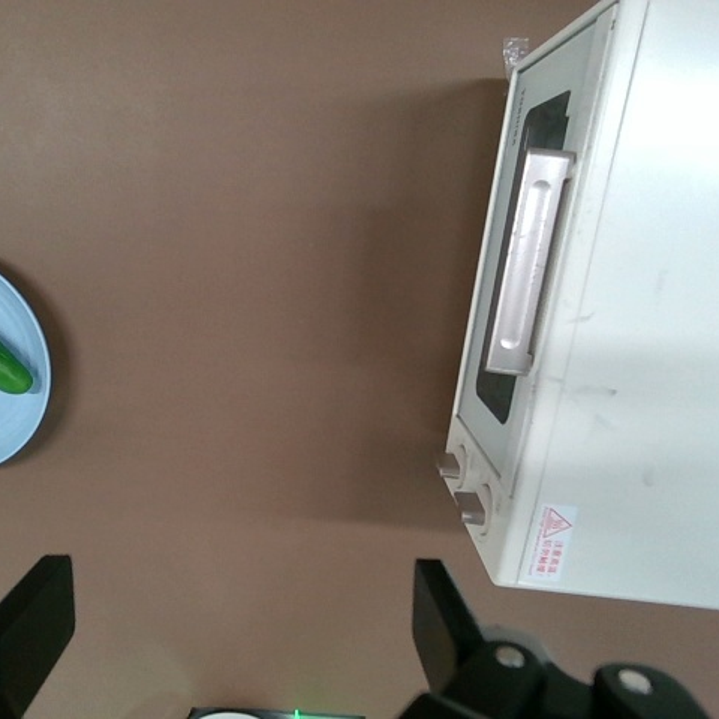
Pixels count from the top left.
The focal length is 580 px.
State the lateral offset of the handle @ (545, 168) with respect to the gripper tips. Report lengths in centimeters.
Something like 15.4 centimeters right.
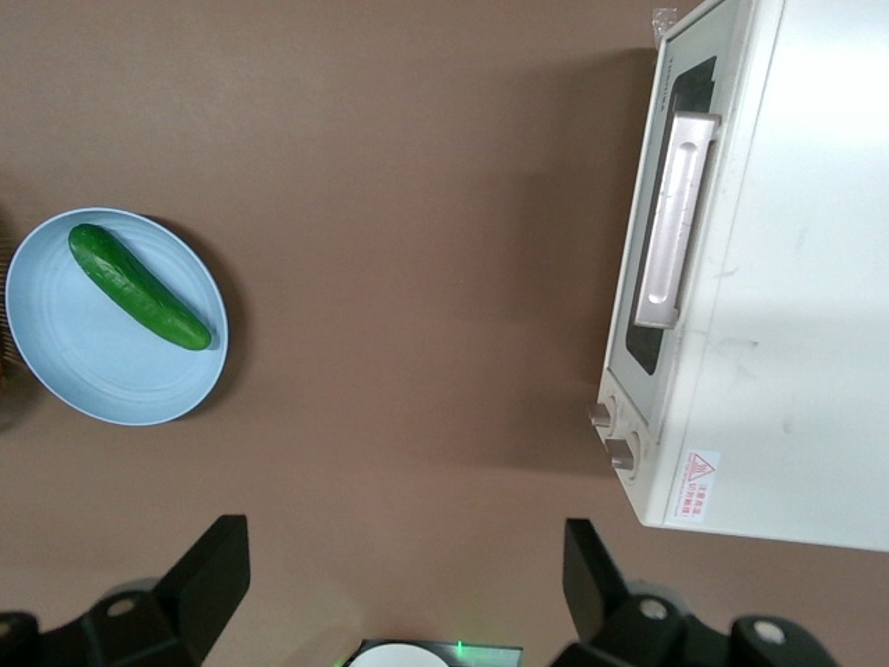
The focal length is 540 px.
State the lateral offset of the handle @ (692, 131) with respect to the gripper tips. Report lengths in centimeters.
Something like 15.4 centimeters right.
